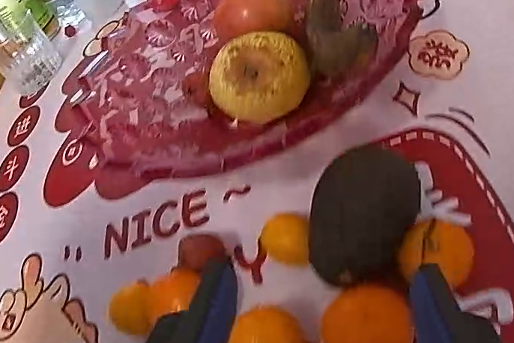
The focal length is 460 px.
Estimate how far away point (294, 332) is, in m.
0.220
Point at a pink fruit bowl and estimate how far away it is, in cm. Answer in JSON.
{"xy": [139, 103], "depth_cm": 35.5}
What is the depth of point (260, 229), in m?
0.295
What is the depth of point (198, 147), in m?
0.331
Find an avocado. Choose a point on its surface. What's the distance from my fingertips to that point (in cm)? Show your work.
Where the fingertips would meet: pixel (325, 281), depth ≈ 12.9 cm
Avocado: pixel (368, 195), depth ≈ 22.9 cm
Forward = object depth − fingertip depth = 22.9 − 12.9 = 10.0 cm
Right of the fingertips ≈ 2.2 cm
Down from the fingertips ≈ -1.6 cm
Total distance = √(forward² + right² + down²) = √(10.0² + 2.2² + (-1.6)²) = 10.4 cm
